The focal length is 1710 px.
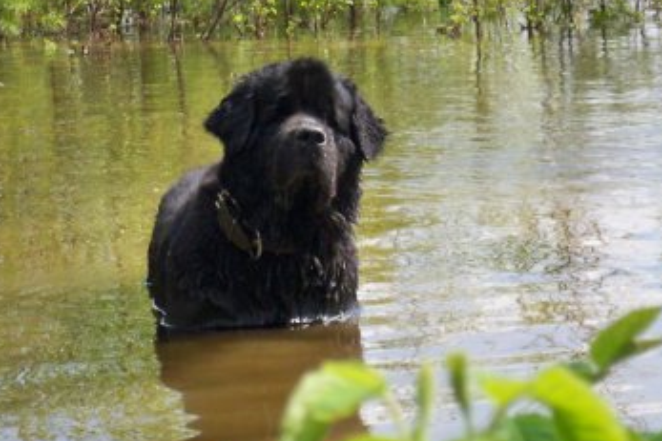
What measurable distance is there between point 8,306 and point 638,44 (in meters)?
13.1

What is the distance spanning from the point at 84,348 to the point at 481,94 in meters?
8.93

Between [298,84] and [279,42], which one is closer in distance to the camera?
[298,84]

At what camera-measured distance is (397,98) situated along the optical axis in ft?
52.6

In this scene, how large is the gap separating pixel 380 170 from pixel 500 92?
446cm

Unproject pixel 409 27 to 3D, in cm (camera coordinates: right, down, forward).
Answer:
(113, -280, 2498)

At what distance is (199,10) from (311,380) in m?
24.7

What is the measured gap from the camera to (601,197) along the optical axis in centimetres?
1041

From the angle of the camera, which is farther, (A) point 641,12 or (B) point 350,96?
(A) point 641,12

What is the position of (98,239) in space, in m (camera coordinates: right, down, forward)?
(-1.39, 0.11, 10.10)

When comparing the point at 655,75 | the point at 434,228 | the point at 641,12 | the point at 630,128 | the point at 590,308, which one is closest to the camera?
the point at 590,308

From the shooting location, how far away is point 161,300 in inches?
332

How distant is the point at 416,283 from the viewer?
8.59m

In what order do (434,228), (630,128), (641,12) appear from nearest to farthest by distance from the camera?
(434,228), (630,128), (641,12)

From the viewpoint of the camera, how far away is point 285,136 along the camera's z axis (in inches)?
306

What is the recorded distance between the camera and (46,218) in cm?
1064

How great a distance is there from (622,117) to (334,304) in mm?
6265

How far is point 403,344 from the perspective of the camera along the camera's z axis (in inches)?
293

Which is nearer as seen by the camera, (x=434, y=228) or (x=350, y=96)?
(x=350, y=96)

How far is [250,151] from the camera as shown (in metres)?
8.03

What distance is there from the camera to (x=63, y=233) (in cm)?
1022

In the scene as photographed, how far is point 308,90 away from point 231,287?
3.28 ft

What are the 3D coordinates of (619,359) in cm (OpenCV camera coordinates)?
(23, 11, 138)
